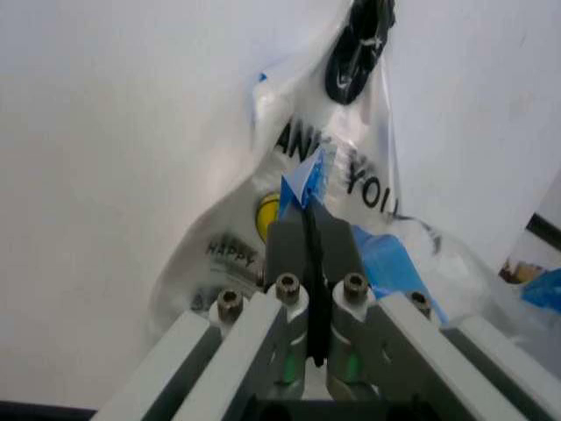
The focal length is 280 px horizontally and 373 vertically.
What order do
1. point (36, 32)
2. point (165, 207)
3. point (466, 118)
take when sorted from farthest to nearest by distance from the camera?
point (466, 118), point (165, 207), point (36, 32)

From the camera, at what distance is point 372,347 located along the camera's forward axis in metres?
0.079

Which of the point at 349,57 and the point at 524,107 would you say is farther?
the point at 524,107

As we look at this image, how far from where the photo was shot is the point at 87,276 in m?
0.330

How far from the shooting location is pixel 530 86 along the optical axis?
46.7 cm

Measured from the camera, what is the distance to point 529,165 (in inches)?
20.53

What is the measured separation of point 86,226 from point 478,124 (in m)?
0.565

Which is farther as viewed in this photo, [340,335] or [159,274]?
[159,274]

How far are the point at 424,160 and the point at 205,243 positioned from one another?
1.122 feet

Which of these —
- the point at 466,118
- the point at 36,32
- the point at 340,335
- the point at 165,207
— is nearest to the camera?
the point at 340,335

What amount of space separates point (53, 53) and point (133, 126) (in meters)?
0.081

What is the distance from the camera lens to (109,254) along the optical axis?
1.086ft

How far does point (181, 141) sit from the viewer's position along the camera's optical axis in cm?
32.2

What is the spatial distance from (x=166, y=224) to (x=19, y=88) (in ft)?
0.539

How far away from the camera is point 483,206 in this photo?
1.692 ft

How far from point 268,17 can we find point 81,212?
26.1cm

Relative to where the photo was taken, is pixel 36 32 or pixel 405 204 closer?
pixel 36 32

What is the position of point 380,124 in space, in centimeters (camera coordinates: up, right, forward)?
(8.3, 12.7, 35.8)

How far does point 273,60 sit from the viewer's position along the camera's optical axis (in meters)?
0.328

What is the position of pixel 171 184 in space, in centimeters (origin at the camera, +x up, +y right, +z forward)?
(2.5, -12.6, 33.1)

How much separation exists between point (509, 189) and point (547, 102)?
0.397ft

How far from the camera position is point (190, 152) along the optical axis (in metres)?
0.328

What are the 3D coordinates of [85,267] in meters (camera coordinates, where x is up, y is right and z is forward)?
(-0.048, -0.224, 0.327)
